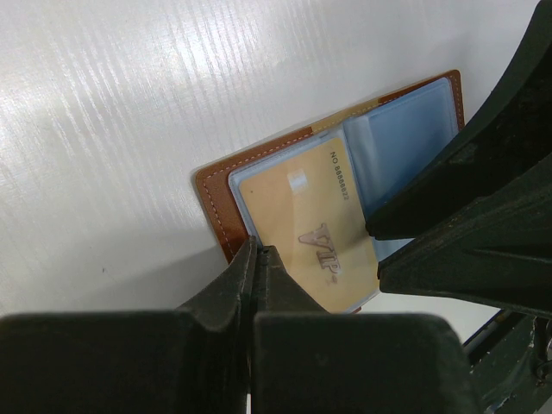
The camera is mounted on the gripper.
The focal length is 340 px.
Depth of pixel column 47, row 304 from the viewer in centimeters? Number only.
12.0

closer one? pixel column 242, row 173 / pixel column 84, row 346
pixel column 84, row 346

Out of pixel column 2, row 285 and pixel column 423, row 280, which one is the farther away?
pixel column 423, row 280

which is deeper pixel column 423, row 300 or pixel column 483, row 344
pixel column 483, row 344

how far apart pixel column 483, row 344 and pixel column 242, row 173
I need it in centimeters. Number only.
27.1

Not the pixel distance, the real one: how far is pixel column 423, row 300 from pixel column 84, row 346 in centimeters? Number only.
23.2

